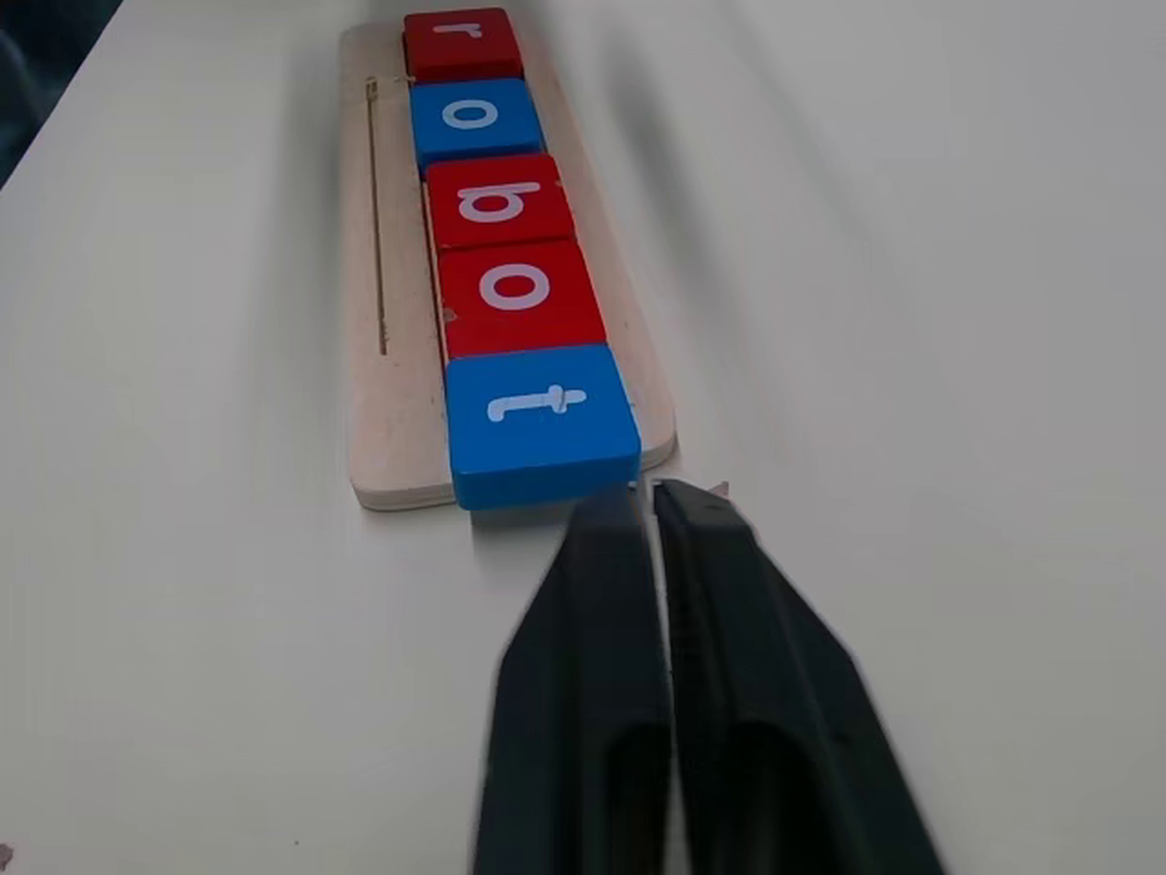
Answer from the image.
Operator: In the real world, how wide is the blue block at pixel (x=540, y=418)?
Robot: 30 millimeters.
